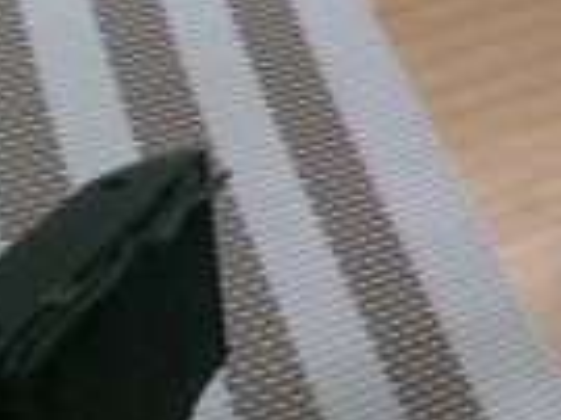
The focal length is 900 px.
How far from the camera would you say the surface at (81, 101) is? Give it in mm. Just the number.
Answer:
160
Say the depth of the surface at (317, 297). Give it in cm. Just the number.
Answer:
14.5
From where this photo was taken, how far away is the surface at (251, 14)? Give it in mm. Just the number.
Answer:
170
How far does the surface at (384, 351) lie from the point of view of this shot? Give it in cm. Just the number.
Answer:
14.1
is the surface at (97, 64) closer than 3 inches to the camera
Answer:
nope
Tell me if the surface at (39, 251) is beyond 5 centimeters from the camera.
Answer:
yep
